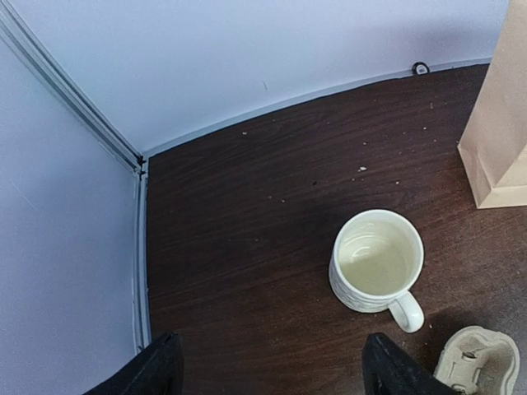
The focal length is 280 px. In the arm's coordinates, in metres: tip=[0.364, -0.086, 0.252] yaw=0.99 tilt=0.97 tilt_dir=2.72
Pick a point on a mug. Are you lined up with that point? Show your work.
Mug: at (378, 262)
Going straight down, the gripper lands at: (318, 350)
Gap right in the picture ~ 0.079 m
Gap up in the picture ~ 0.098 m
Picture right, in the arm's axes = (cos(yaw), sin(yaw)) = (cos(0.99), sin(0.99)) = (0.549, 0.836)
Picture up, in the arm's axes = (-sin(yaw), cos(yaw)) = (-0.836, 0.549)
Move = gap right * picture right + gap up * picture up = 0.079 * (0.549, 0.836) + 0.098 * (-0.836, 0.549) = (-0.039, 0.120) m
Goal = tip + move = (0.364, -0.086) + (-0.039, 0.120) = (0.325, 0.034) m
Distance to move = sqrt((-0.039)**2 + 0.120**2) = 0.126 m
Lined up (within 0.02 m)? 0.126 >= 0.02, so no
